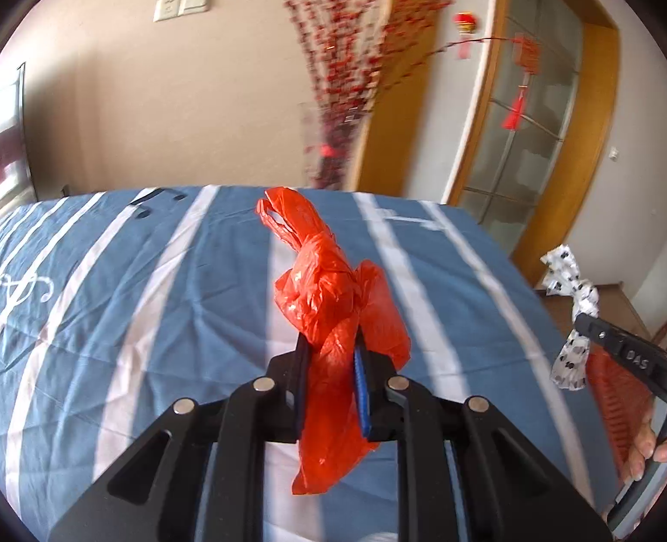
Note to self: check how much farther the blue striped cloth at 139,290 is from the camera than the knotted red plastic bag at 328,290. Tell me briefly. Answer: Approximately 10.8 cm.
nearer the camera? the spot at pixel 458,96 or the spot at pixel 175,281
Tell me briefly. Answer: Pretty sure it's the spot at pixel 175,281.
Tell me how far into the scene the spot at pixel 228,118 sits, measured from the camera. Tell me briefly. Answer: It's 64.3 cm away.
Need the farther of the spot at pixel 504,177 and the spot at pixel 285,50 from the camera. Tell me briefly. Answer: The more distant is the spot at pixel 504,177.
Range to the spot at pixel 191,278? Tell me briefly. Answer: The camera is 24.0 cm from the spot at pixel 191,278.
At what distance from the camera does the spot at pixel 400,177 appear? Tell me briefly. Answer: Depth: 83.7 cm.
